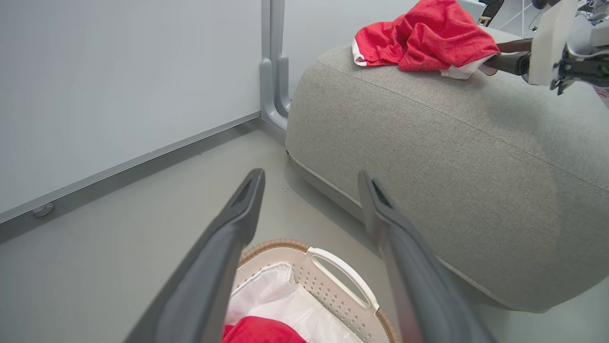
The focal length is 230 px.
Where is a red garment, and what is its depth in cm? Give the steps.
Pixel: (432, 39)
Edge pixels: (355, 37), (486, 33)
Apparent size = √((486 − 355)² + (37 − 33)²) = 131 px
Physical size ≈ 20.6 cm
Depth = focal length × physical size ÷ apparent size = 230 × 20.6 ÷ 131 = 36.2 cm
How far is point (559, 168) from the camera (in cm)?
27.1
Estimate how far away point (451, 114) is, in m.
0.329
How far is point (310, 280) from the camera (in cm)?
38.9
